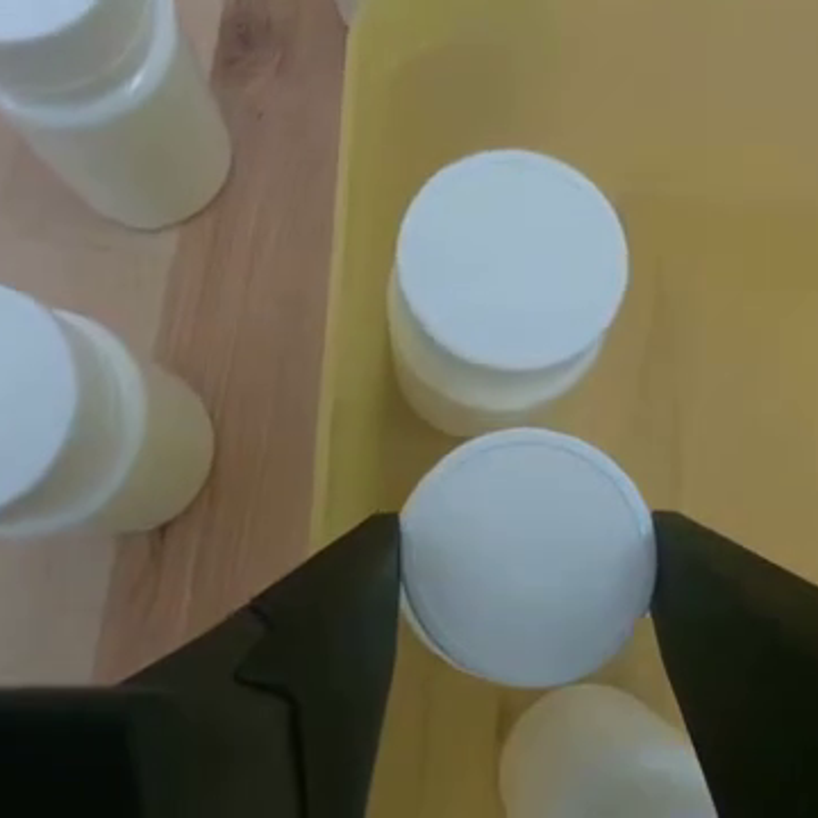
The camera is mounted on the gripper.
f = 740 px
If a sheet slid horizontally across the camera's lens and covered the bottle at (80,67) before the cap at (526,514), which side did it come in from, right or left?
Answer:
left
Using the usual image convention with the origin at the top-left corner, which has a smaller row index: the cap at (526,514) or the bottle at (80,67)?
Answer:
the bottle
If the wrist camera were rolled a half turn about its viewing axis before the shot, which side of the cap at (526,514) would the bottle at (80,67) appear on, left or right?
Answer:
right
